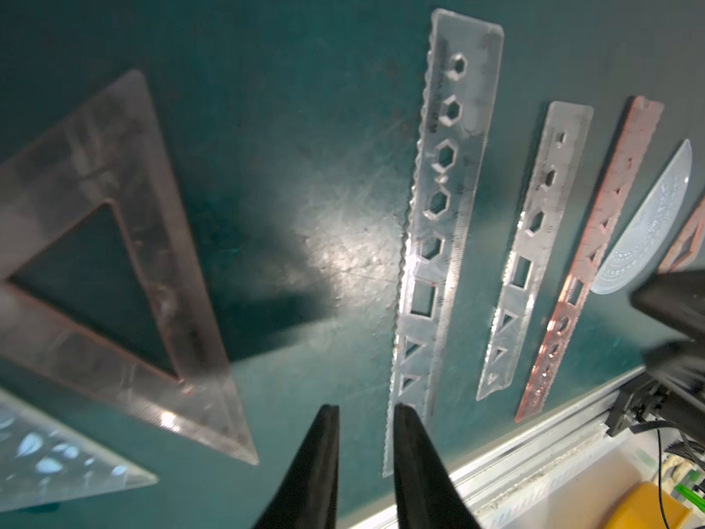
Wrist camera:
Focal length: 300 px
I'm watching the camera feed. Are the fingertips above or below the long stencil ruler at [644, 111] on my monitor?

below

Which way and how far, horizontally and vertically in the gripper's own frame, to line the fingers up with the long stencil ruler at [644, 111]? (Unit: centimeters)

right by 14.6, up by 8.2

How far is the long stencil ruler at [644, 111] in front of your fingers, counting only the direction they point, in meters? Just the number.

0.111

